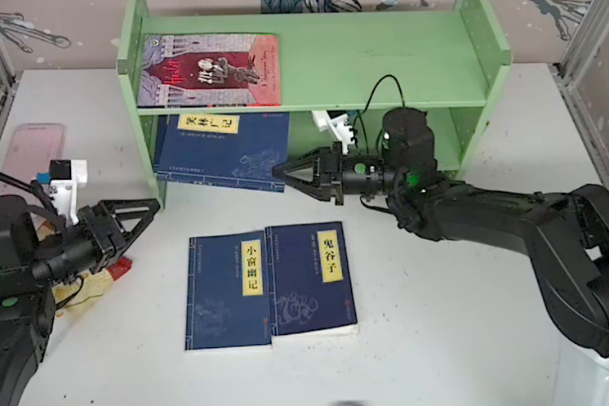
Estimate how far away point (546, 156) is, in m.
1.102
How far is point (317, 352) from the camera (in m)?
0.867
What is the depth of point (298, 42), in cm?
88.1
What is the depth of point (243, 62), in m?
0.851
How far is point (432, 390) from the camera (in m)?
0.839
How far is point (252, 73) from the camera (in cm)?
83.9
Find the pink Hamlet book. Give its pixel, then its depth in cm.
(177, 69), 84.1 cm
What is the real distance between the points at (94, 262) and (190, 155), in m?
0.222
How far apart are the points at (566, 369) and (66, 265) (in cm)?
55.0
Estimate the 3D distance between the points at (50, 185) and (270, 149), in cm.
31.2
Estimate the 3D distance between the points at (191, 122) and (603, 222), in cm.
56.2
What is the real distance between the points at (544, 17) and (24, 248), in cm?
103.4
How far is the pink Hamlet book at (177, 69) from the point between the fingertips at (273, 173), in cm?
20.3
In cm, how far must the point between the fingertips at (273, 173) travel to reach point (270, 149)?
3.9
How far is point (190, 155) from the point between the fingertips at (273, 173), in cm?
12.6
